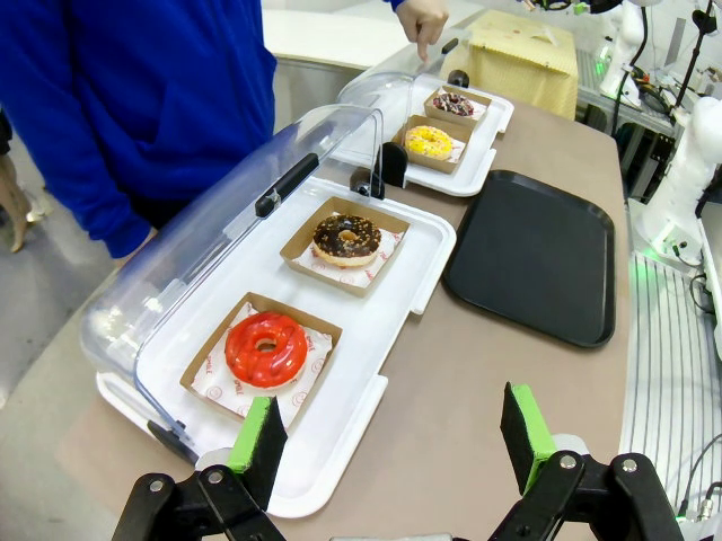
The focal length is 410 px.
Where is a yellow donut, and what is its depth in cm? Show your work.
Position in the image: (430, 141)
Edge pixels: (406, 134), (451, 148)
Size in pixels = √((451 - 406)² + (148 - 134)²) = 47 px
Physical size ≈ 9.0 cm
Depth = focal length · physical size / size in pixels = 410 · 9.0 / 47 = 78.5 cm
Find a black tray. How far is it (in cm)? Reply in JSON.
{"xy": [533, 258], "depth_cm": 59.4}
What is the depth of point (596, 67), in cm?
139.0
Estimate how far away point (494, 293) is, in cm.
54.6
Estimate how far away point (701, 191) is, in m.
0.708
